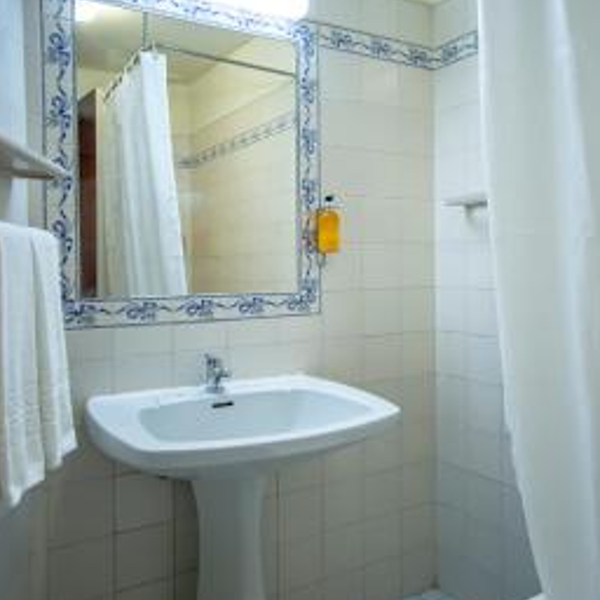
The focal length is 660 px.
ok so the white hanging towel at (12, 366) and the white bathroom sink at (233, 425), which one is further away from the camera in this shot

The white bathroom sink

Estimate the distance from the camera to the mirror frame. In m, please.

1.42 m

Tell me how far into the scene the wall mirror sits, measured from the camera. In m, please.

1.56 m

